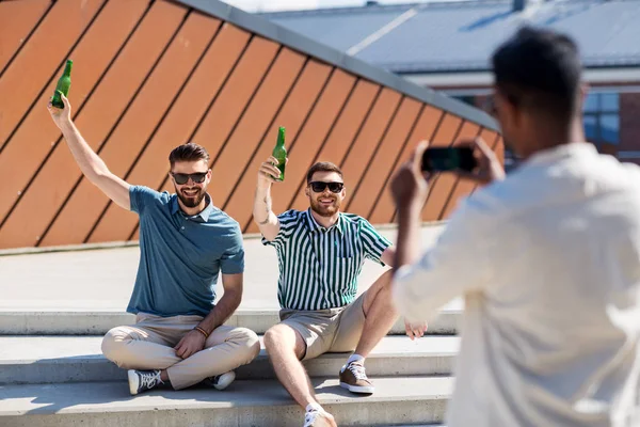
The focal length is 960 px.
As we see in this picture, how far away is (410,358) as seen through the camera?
518 centimetres

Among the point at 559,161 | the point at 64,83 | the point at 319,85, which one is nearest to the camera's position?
the point at 559,161

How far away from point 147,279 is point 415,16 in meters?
30.2

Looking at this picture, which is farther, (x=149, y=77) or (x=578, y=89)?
(x=149, y=77)

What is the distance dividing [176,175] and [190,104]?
5.38 m

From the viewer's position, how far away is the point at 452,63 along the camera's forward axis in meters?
28.4

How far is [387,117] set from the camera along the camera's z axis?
1254cm

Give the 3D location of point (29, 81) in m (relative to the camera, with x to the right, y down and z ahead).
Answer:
(-2.65, -1.20, 8.73)

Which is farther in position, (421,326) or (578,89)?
(421,326)

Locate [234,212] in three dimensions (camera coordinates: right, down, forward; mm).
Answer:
(-948, -6, 10562)

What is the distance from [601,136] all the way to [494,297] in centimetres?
2665

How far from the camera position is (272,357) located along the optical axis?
4.67m

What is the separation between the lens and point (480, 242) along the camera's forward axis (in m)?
1.91

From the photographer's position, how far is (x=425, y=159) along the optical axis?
7.18ft

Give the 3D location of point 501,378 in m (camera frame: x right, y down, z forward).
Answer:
(0.37, 0.34, 1.96)

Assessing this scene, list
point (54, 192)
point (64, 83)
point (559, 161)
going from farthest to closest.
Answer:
point (54, 192), point (64, 83), point (559, 161)

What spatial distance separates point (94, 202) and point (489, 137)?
768 cm

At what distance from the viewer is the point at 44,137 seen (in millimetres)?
8867

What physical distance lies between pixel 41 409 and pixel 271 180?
151cm

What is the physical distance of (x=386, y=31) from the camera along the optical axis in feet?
107

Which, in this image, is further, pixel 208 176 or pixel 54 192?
pixel 54 192

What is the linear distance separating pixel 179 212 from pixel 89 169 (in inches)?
19.7

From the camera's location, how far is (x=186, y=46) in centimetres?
991
